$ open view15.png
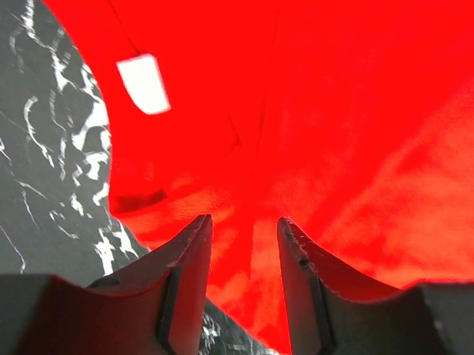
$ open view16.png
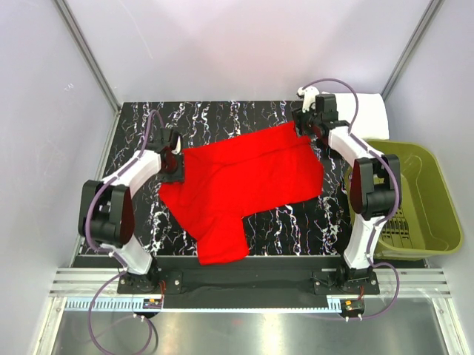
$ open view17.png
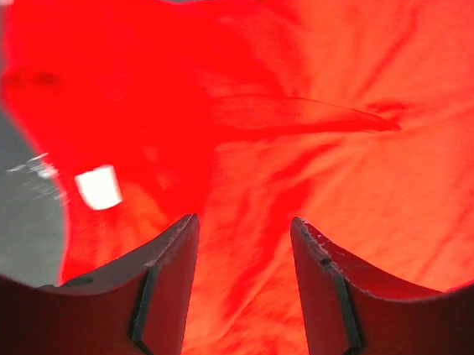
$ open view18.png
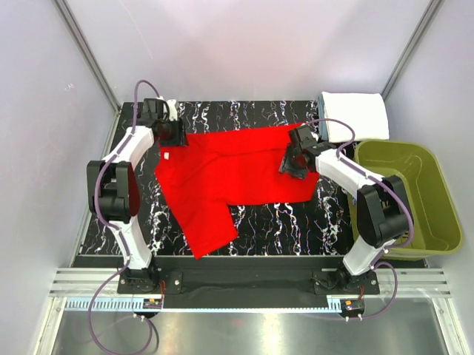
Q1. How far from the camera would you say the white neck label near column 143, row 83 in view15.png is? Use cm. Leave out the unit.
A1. 16.0

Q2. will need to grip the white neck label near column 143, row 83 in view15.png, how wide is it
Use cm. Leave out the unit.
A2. 1.8

